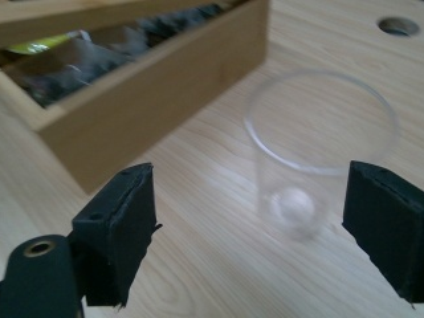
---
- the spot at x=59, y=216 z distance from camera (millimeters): 218
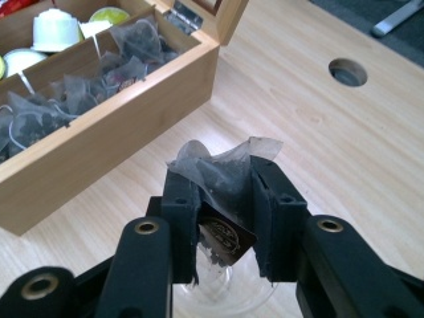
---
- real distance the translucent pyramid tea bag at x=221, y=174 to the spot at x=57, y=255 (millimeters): 198
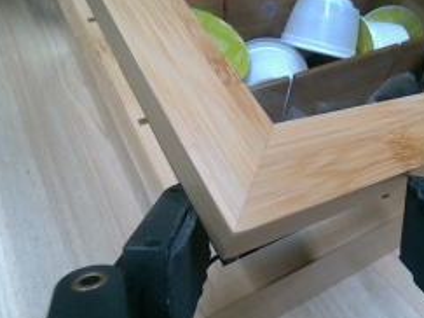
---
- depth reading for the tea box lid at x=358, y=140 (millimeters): 92
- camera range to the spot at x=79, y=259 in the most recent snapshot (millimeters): 200
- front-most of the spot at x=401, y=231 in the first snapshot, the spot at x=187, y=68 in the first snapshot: spot at x=401, y=231 in the first snapshot
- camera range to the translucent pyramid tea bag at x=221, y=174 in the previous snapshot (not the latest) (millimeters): 95
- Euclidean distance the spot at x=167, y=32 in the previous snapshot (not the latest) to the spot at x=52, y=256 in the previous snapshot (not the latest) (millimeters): 228
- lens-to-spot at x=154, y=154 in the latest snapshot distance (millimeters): 126
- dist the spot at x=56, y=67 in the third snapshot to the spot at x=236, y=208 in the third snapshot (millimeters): 242
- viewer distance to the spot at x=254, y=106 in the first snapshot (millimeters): 277
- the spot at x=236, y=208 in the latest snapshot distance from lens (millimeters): 76
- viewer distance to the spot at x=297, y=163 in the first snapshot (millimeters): 232
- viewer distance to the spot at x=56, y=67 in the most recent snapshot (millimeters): 280
